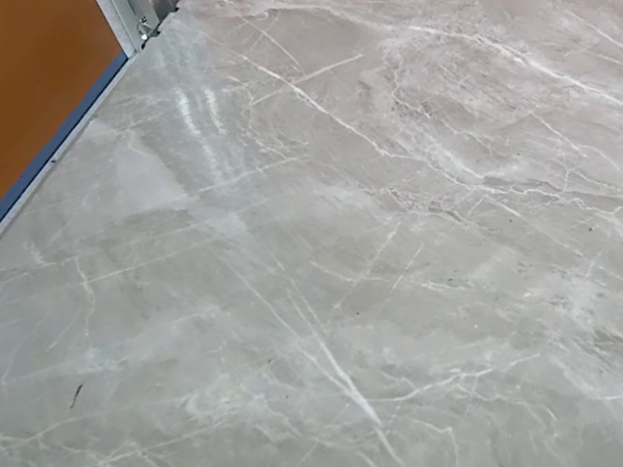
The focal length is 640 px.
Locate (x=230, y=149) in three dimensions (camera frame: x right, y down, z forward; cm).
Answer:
(-3.5, -3.7, 33.2)

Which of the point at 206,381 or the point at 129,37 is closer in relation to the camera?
the point at 206,381

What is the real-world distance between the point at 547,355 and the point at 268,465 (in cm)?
9.5

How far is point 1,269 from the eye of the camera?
12.39 inches

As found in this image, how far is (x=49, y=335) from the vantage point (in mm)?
277

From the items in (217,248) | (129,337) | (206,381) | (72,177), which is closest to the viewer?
(206,381)

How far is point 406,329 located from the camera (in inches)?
8.85

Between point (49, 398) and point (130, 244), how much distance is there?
2.79 inches

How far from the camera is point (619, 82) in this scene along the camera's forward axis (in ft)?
0.935

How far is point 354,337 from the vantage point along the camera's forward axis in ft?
0.752

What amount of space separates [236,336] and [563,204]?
13.5 cm

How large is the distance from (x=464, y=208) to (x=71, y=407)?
0.518 ft

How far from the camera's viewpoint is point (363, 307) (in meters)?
0.237

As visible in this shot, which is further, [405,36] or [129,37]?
[129,37]

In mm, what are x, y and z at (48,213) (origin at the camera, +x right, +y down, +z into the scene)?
(-114, -8, 335)

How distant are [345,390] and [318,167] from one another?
117 millimetres

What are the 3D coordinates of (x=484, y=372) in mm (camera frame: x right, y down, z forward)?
(58, 43, 203)

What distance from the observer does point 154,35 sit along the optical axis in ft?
1.464

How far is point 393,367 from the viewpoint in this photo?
216 mm

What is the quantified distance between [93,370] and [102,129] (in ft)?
0.514

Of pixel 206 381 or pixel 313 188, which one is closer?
pixel 206 381

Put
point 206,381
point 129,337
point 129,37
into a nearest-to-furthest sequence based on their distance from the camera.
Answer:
point 206,381 → point 129,337 → point 129,37

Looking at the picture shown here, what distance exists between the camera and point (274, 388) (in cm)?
22.6
